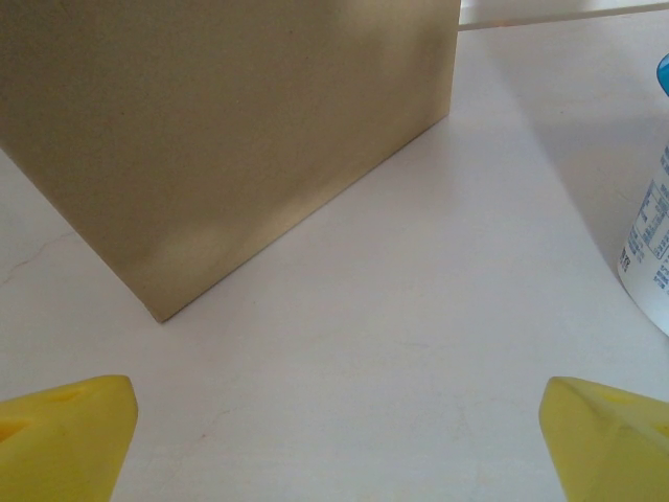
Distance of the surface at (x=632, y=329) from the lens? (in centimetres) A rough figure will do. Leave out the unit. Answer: 17
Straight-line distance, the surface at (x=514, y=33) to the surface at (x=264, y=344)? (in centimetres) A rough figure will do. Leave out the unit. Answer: 34
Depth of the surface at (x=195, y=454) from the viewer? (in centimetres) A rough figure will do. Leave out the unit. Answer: 16
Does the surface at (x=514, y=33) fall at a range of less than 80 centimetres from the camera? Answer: Yes
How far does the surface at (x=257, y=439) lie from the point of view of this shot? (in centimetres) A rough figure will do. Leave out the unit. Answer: 16
